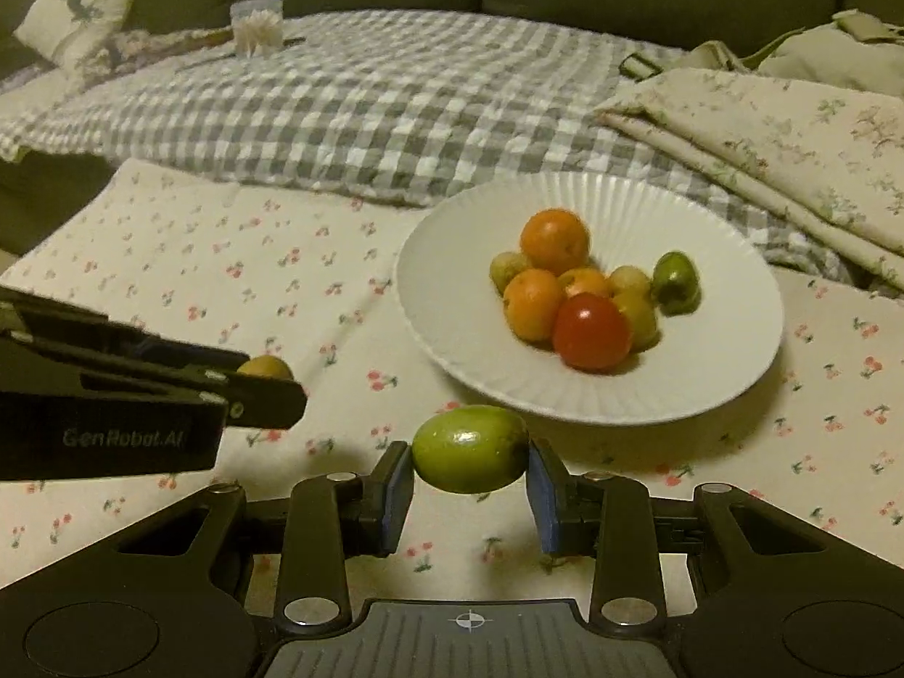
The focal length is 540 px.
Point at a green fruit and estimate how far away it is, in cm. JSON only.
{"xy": [469, 449], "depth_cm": 13.1}
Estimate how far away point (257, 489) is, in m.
0.230
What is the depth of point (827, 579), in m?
0.055
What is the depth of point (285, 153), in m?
0.433
